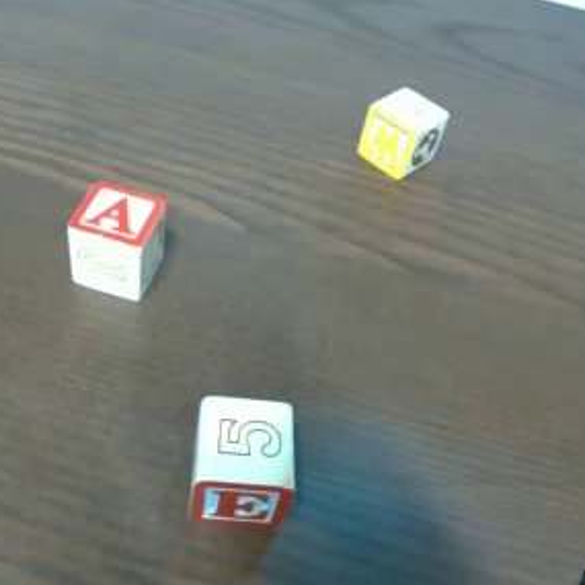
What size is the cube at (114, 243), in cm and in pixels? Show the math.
Actual size ≈ 4.2 cm
Edges: (101, 292), (130, 189)
Size in the image = √((130 - 101)² + (292 - 189)²) = 107 px
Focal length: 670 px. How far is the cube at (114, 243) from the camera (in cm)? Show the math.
Distance from the camera = focal length × actual size / size in the image = 670 × 4.2 / 107 = 26.3 cm
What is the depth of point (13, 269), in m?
0.27
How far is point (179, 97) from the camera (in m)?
0.36
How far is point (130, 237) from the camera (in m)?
0.25
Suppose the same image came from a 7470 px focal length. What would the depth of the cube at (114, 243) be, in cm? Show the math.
Distance from the camera = focal length × actual size / size in the image = 7470 × 4.2 / 107 = 293.2 cm
